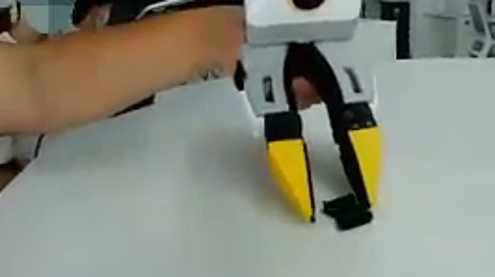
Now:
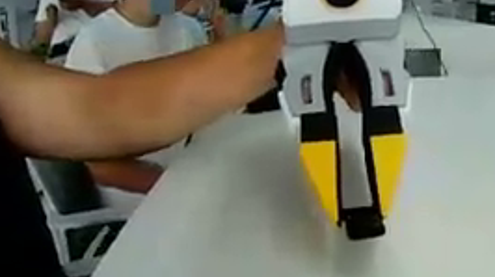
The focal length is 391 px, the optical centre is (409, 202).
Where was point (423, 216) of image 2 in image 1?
[169, 178]
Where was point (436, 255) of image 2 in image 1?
[157, 205]
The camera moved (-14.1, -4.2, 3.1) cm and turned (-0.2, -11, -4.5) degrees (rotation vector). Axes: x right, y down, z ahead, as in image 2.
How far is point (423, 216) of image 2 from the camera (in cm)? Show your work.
Same point in image 1: (169, 178)
Lens distortion: too large to triangulate
Depth ≈ 26.3 cm
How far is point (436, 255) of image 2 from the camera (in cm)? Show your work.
Same point in image 1: (157, 205)
Lens distortion: too large to triangulate
Depth ≈ 22.5 cm
